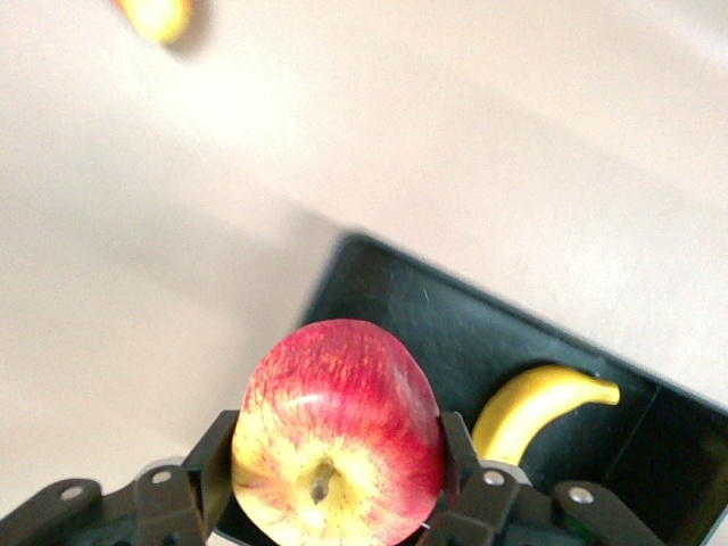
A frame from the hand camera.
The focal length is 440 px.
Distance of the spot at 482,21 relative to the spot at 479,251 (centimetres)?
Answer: The spot at 479,251 and the spot at 482,21 are 18.6 cm apart.
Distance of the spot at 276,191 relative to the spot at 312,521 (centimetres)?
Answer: The spot at 312,521 and the spot at 276,191 are 29.1 cm apart.
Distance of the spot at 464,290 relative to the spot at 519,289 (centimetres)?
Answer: The spot at 519,289 and the spot at 464,290 are 4.8 cm apart.
